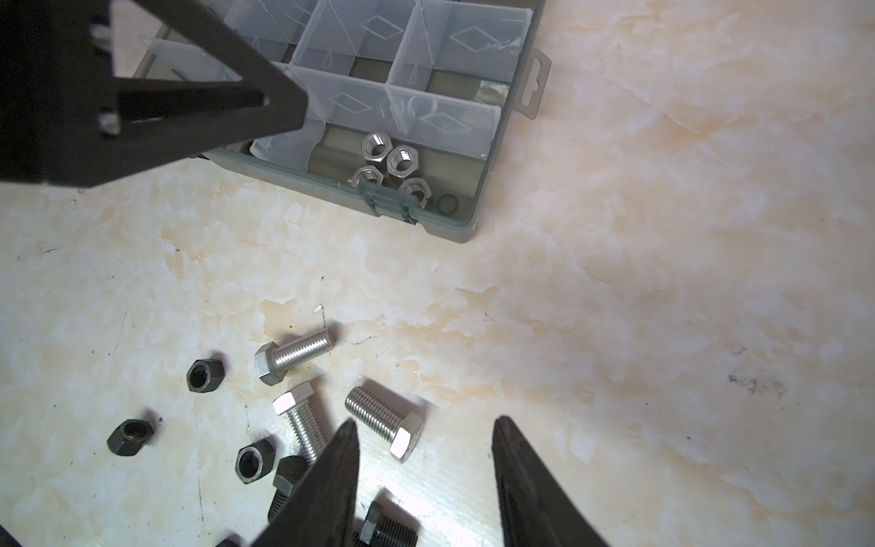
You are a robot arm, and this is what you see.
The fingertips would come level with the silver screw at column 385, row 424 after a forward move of 6 cm.
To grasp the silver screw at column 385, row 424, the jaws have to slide left.
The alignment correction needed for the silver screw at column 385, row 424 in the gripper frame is 2 cm left and 8 cm down.
